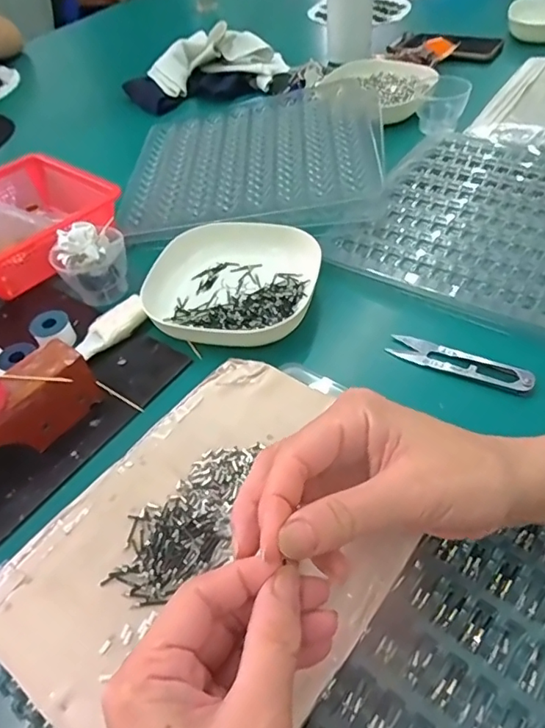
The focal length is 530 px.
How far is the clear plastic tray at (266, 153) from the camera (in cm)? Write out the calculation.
Endpoints: (120, 202), (384, 158)
Real size ≈ 29.7 cm
Apparent size = √((384 - 120)² + (202 - 158)²) = 268 px
Distance from the camera = focal length · real size / apparent size = 530 · 29.7 / 268 = 58.7 cm
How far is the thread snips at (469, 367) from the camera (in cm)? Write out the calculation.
Endpoints: (387, 348), (532, 389)
Real size ≈ 11.0 cm
Apparent size = √((532 - 387)² + (389 - 348)²) = 151 px
Distance from the camera = focal length · real size / apparent size = 530 · 11.0 / 151 = 38.6 cm
